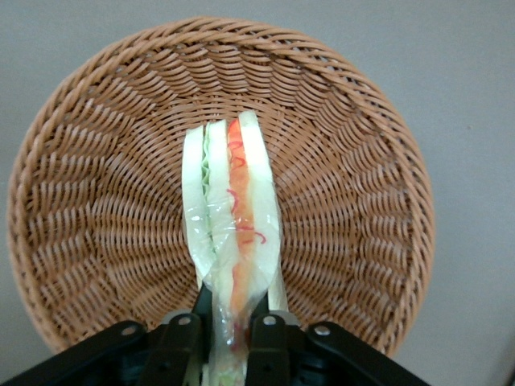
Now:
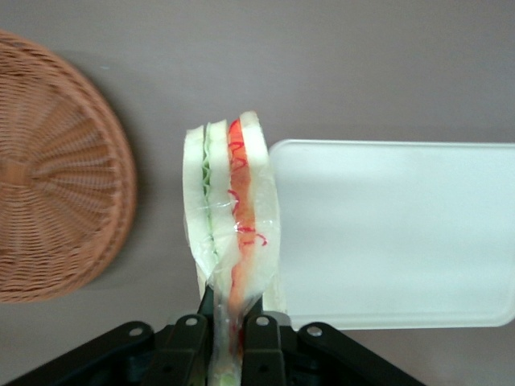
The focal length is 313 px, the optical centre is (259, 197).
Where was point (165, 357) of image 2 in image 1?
on the gripper
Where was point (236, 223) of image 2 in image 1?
moved
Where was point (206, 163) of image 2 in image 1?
moved
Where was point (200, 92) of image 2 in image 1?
[501, 203]
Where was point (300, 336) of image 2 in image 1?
on the gripper
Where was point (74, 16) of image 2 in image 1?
[386, 56]
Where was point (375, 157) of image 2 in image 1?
out of view
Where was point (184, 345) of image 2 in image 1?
on the gripper
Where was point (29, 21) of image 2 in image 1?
[326, 44]
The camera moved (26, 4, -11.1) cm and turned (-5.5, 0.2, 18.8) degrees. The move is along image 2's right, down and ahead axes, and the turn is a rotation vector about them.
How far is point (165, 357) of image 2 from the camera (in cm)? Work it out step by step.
In image 1: it moves with the camera, so can't triangulate
Estimated depth ≈ 9.1 cm
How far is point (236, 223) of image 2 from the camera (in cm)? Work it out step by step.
In image 1: it moved, so can't triangulate
Estimated depth ≈ 15.7 cm
